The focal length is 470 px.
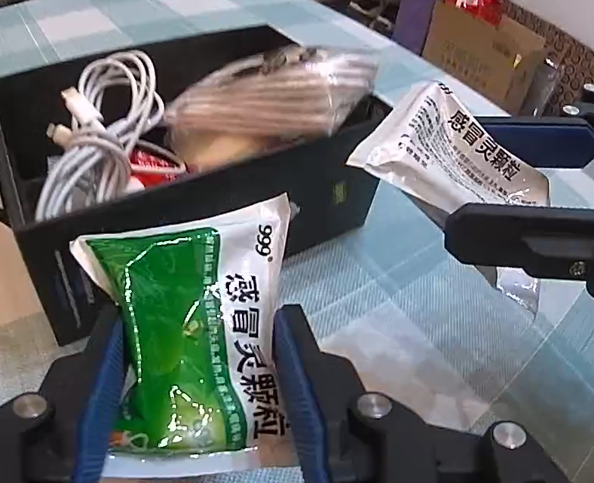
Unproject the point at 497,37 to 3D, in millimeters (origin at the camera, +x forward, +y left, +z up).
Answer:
(1107, -578, 534)

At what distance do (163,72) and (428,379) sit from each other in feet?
0.71

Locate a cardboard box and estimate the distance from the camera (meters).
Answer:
(478, 44), 1.167 meters

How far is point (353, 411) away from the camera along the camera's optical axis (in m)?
0.08

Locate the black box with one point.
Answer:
(157, 215)

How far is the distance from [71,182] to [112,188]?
0.03m

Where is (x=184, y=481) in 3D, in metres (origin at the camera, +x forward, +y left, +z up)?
(0.155, 0.038, -0.092)

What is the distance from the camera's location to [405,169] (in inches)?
5.02

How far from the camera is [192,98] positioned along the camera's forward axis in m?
0.22

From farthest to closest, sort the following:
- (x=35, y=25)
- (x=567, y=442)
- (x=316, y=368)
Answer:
1. (x=35, y=25)
2. (x=567, y=442)
3. (x=316, y=368)

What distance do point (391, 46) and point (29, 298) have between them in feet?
1.44

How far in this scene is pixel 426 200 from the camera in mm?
128

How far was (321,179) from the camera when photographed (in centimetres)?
21.0

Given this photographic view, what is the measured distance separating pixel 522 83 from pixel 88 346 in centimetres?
139.7

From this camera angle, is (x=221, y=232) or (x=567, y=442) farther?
(x=567, y=442)

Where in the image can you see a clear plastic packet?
(274, 104)

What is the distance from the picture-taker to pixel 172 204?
162mm

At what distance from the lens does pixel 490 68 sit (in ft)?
3.84

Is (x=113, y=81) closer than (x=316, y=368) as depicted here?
No

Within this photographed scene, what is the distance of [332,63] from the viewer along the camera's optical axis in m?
0.19
